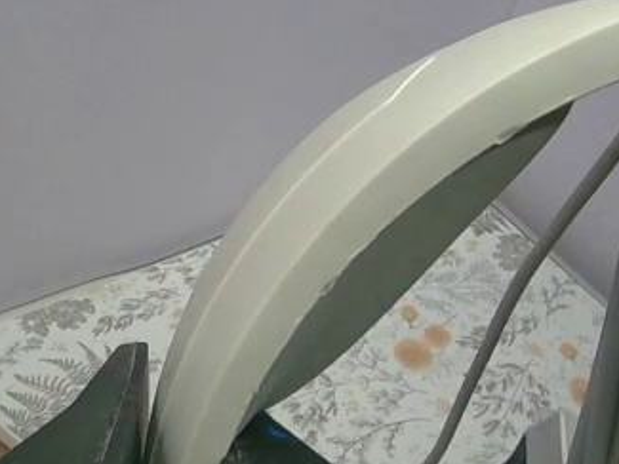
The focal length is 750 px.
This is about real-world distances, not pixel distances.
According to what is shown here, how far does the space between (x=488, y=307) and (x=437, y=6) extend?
0.339 metres

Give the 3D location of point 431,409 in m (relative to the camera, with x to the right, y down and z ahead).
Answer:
(0.120, 0.179, 0.770)

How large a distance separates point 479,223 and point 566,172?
0.116m

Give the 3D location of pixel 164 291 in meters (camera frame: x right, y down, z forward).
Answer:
(-0.160, 0.066, 0.810)

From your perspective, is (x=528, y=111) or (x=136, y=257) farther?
(x=136, y=257)

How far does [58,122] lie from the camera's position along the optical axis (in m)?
0.658

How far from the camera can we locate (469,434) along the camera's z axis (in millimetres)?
759

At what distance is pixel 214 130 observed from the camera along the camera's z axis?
786mm

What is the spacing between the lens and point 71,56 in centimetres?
62.3

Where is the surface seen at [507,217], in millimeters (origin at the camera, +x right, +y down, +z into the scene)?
(246, -16, 1007)

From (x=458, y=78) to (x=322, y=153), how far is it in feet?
0.062

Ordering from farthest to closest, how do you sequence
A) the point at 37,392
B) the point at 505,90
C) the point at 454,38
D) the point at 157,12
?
the point at 454,38, the point at 37,392, the point at 157,12, the point at 505,90

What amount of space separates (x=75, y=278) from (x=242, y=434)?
0.749 m

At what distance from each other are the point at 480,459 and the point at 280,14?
0.470m

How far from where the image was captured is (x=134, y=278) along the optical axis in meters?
0.815

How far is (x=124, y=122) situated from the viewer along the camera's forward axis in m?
0.706

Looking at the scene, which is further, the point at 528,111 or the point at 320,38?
the point at 320,38

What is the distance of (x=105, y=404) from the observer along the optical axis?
105 millimetres

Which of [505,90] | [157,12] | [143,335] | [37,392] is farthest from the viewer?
[143,335]

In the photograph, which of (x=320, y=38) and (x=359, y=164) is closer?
(x=359, y=164)

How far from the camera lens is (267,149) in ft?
2.813

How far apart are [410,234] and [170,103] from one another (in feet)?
2.123

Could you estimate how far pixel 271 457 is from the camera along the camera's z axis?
8.9 cm
